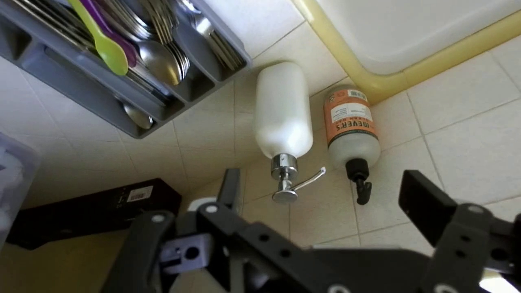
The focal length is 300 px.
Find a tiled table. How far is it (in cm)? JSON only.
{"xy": [480, 122], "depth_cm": 35.0}
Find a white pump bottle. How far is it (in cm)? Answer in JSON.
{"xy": [282, 108], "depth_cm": 35.3}
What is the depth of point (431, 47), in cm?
42.1
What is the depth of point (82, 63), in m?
0.39
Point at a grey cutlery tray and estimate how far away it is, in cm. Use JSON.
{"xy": [68, 79], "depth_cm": 43.3}
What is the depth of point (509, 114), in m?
0.33
